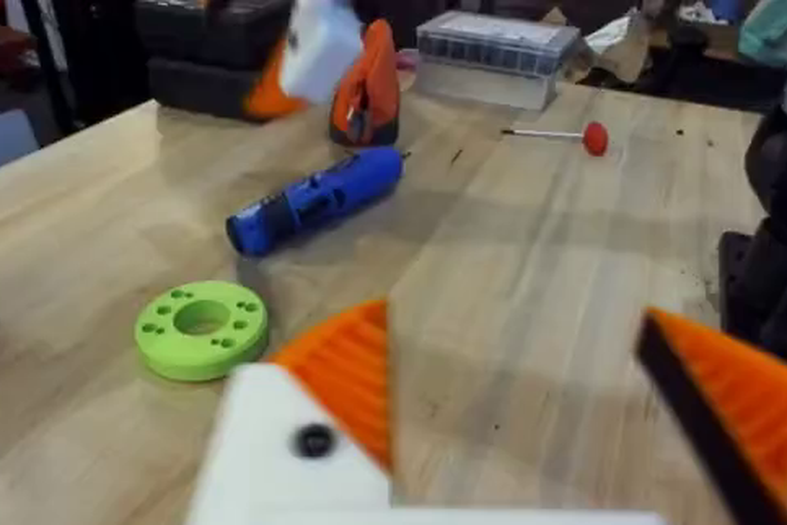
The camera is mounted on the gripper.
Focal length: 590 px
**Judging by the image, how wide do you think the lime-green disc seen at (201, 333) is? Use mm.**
About 88 mm

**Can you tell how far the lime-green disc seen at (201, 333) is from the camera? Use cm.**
About 42.2 cm

